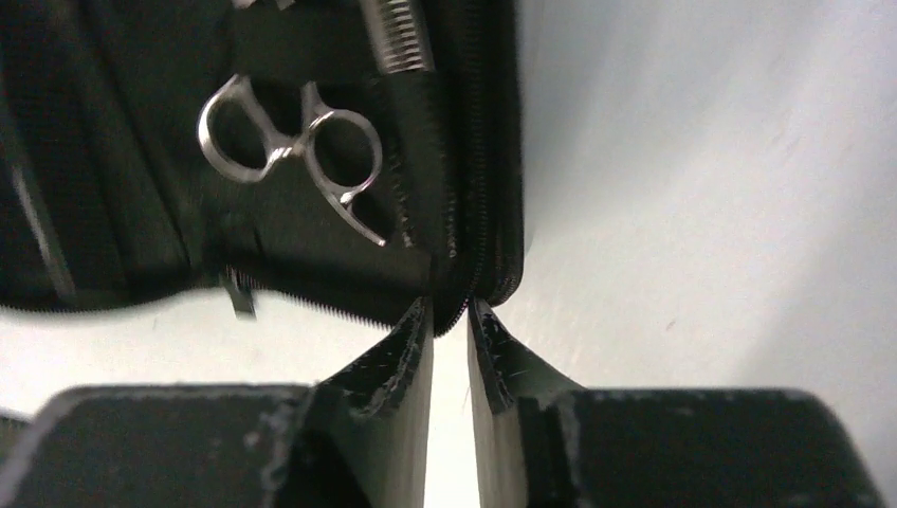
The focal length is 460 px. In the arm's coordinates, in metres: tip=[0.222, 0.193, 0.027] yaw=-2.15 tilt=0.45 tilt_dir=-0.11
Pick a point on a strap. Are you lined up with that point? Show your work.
Strap: at (300, 44)
Where the gripper would land: (460, 284)
Error right in the image ≈ -0.041 m
Error up in the image ≈ 0.078 m
Image right, in the arm's axes = (cos(yaw), sin(yaw)) = (cos(-2.15), sin(-2.15)) = (-0.547, -0.837)
Image up, in the arm's axes = (-sin(yaw), cos(yaw)) = (0.837, -0.547)
Move = error right × image right + error up × image up = -0.041 × (-0.547, -0.837) + 0.078 × (0.837, -0.547) = (0.088, -0.008) m
New position = tip + move = (0.222, 0.193) + (0.088, -0.008) = (0.310, 0.185) m
Distance to move = √(0.088² + (-0.008)²) = 0.088 m
Lined up (within 0.02 m)? 0.088 ≥ 0.02, so no
